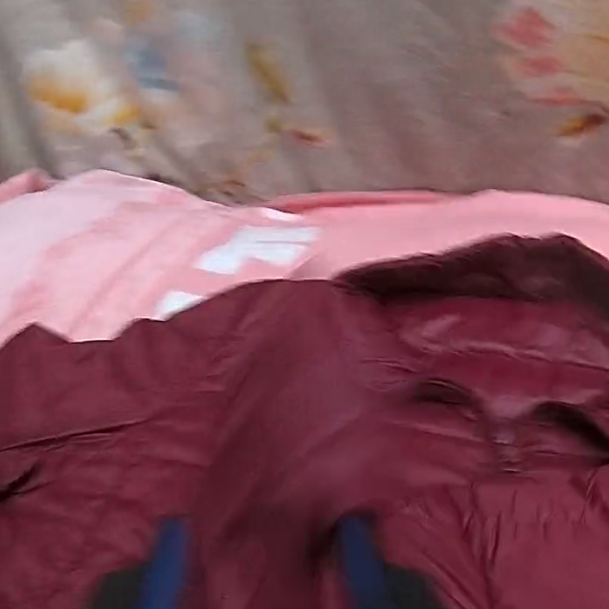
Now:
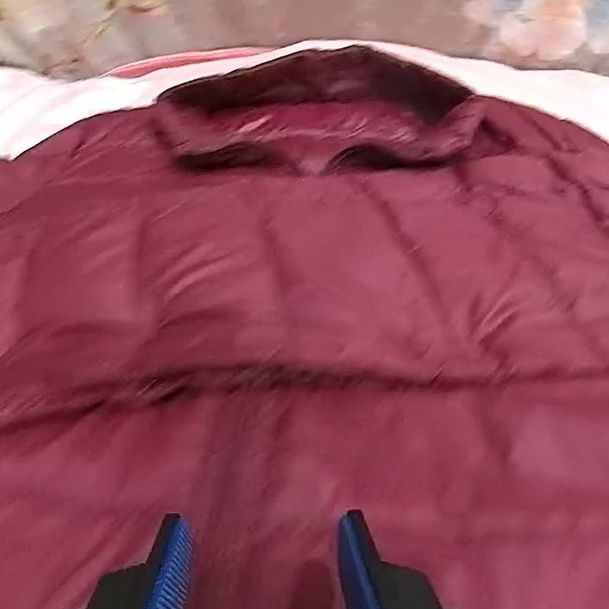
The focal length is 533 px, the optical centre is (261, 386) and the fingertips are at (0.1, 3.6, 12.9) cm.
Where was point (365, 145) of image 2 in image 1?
[573, 408]
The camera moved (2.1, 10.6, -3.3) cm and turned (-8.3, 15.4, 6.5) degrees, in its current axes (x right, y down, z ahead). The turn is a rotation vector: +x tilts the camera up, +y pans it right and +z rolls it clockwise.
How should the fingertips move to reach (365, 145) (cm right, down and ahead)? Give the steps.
In image 1: (573, 408)
Lens distortion: too large to triangulate
Depth by eye ~ 30.6 cm
Right of the camera ~ 6.5 cm
Down from the camera ~ -15.2 cm
Offset = (right, down, depth) - fingertips = (6.5, -15.2, 30.6) - (0.1, 3.6, 12.9) = (6.4, -18.8, 17.7) cm
If I closed now, would that point be between the fingertips? no
